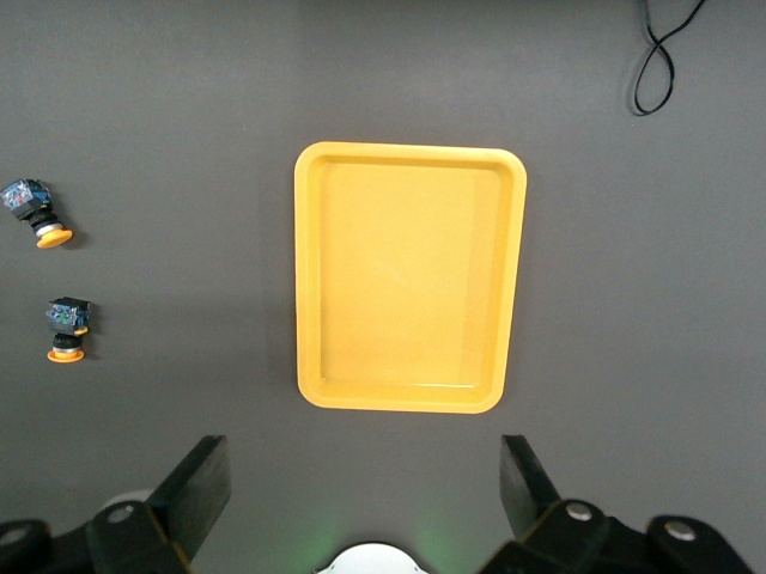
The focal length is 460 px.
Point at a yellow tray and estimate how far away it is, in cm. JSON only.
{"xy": [408, 230], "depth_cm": 56.9}
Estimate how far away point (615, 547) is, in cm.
9.8
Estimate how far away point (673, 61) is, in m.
0.514
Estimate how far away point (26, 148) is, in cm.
55.7
